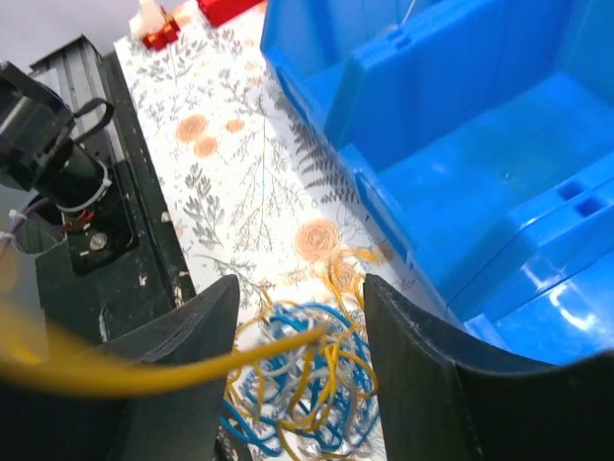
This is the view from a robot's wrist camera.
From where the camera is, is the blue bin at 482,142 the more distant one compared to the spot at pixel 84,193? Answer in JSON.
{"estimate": false}
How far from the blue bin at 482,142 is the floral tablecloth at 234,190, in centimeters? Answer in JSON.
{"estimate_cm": 22.8}
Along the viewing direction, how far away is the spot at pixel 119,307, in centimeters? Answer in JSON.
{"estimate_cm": 35.3}
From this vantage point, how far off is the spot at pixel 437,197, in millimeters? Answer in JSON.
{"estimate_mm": 319}
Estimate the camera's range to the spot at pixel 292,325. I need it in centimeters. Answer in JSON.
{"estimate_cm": 30.2}
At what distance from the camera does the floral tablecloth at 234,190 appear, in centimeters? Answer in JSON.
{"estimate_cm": 38.0}
